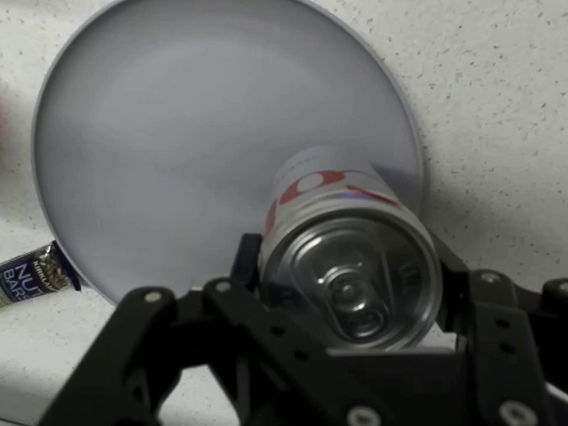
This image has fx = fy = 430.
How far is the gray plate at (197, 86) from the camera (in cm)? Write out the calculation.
Real span ≈ 24.6 cm
Edges: (37, 187), (382, 66)
Apparent span = √((382 − 37)² + (187 − 66)²) = 366 px
Distance from the camera = focal length × real span / apparent span = 430 × 24.6 / 366 = 28.9 cm
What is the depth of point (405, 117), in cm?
25.7
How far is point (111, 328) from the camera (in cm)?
10.3
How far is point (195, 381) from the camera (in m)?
0.39
